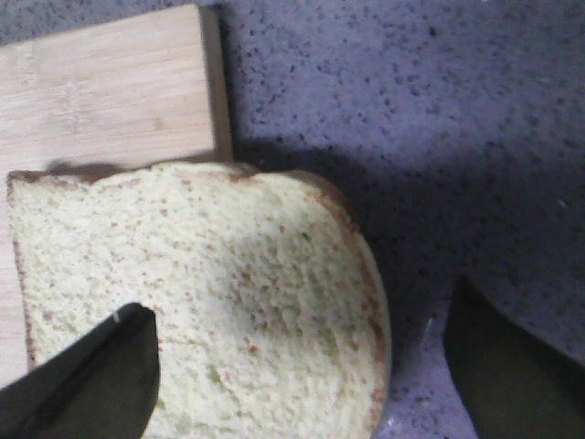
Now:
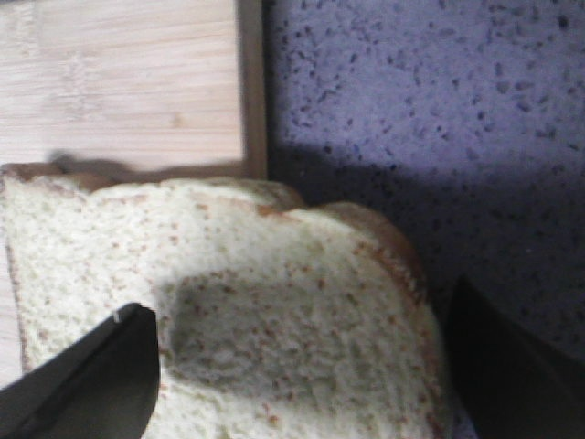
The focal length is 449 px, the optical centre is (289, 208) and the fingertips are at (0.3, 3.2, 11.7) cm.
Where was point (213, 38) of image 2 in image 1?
[185, 58]
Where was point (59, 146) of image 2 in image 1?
[57, 157]
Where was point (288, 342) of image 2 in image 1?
[261, 280]
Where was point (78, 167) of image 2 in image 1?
[74, 171]
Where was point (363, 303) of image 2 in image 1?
[314, 238]
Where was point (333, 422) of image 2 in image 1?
[300, 340]
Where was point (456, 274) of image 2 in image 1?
[385, 226]
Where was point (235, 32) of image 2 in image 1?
[202, 52]
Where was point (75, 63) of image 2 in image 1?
[70, 87]
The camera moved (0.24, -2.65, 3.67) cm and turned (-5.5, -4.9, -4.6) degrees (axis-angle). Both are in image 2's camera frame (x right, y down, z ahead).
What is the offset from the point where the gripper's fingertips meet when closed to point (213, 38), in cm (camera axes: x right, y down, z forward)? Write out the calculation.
Match in image 1: (185, 58)
Lens distortion: small
Without the rotation = (185, 58) rotated by (5.5, 4.9, 4.6) degrees = (236, 4)
Disparity in y = 4 - 38 = -34 px
Pixels from centre = 4 - 208 = -204 px
Depth = (focal length * move down - pixels from centre * move ahead) / disparity = (449 * (-2.65) - (-204) * 3.67) / (-34) = (-1189.85 - (-748.68)) / (-34) = -441.17 / (-34) = 13.0 cm
Right of the camera = (x - centre x) * depth / focal length = (213 - 289) * 13.0 / 449 = -2.2 cm
Down from the camera = (y - centre y) * depth / focal length = (38 - 208) * 13.0 / 449 = -4.9 cm
From the fingertips = (right, down, depth) - fingertips = (-2.2, -4.9, 13.0) - (0.3, 3.2, 11.7) = (-2.5, -8.1, 1.3) cm
If I closed now, would that point be between the fingertips? no
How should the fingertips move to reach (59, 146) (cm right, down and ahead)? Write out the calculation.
Match in image 1: (57, 157)
Lens distortion: small
Without the rotation = (57, 157) rotated by (5.5, 4.9, 4.6) degrees = (107, 99)
Disparity in x = 107 - 59 = 48 px
Pixels from centre = 107 - 289 = -182 px
Depth = (focal length * move right - pixels from centre * move ahead) / disparity = (449 * 0.24 - (-182) * 3.67) / 48 = (107.76 - (-667.94)) / 48 = 775.7 / 48 = 16.2 cm
Right of the camera = (x - centre x) * depth / focal length = (59 - 289) * 16.2 / 449 = -8.3 cm
Down from the camera = (y - centre y) * depth / focal length = (146 - 208) * 16.2 / 449 = -2.2 cm
From the fingertips = (right, down, depth) - fingertips = (-8.3, -2.2, 16.2) - (0.3, 3.2, 11.7) = (-8.6, -5.4, 4.5) cm
If I closed now, would that point be between the fingertips? no
